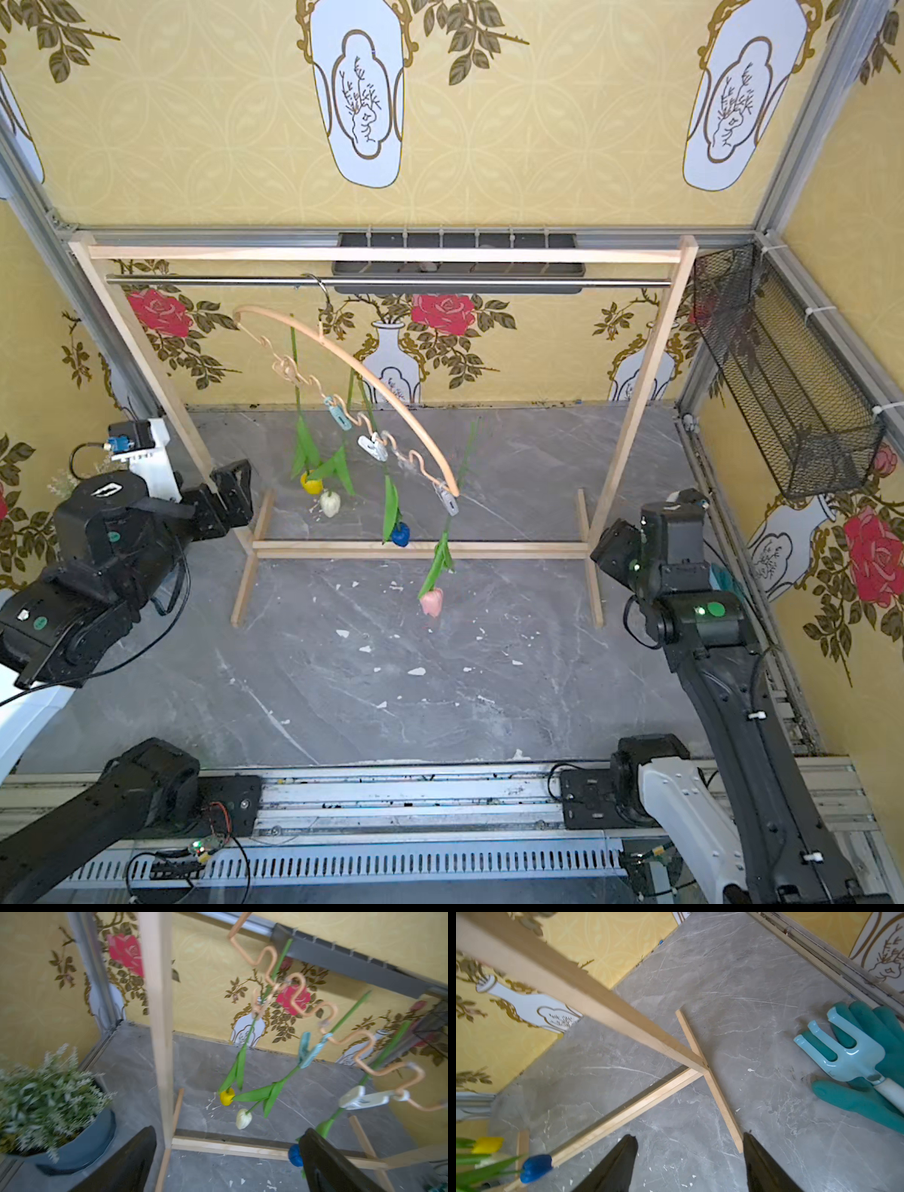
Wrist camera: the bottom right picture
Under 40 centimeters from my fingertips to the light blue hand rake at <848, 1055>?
Yes.
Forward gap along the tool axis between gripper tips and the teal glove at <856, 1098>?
3.7 inches along the approach axis.
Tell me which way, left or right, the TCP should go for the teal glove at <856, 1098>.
Right, as far as I can tell.
